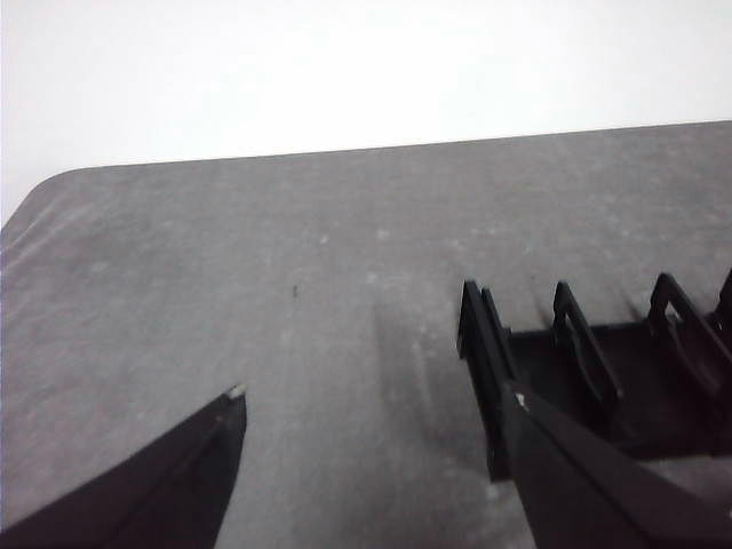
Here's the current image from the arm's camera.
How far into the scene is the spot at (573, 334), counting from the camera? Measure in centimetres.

Estimated at 40.7 cm.

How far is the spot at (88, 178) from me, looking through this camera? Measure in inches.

Depth: 27.2 in.

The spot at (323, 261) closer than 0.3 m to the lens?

no

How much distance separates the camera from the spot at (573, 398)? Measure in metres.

Approximately 0.397 m.

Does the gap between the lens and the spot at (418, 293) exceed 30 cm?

yes

